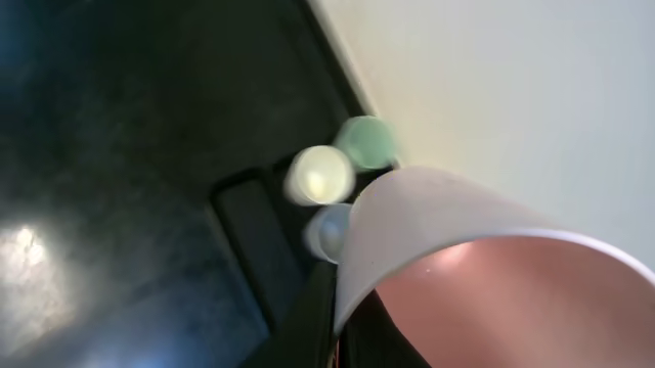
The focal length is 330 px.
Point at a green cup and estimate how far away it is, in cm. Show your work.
Position in the image: (365, 142)
Edges: (360, 116), (369, 170)
Span in the image = sqrt((369 - 360)^2 + (170 - 116)^2) = 55 px
Real span ≈ 7.6 cm
Depth = focal length * real span / span in the image = 330 * 7.6 / 55 = 45.6 cm
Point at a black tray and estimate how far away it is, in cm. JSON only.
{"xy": [246, 235], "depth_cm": 43.7}
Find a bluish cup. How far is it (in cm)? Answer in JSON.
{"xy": [330, 230], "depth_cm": 39.0}
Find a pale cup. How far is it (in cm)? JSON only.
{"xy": [319, 175], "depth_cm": 40.9}
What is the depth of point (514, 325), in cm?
11.0
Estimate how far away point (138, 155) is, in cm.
41.1
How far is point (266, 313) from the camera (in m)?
0.426
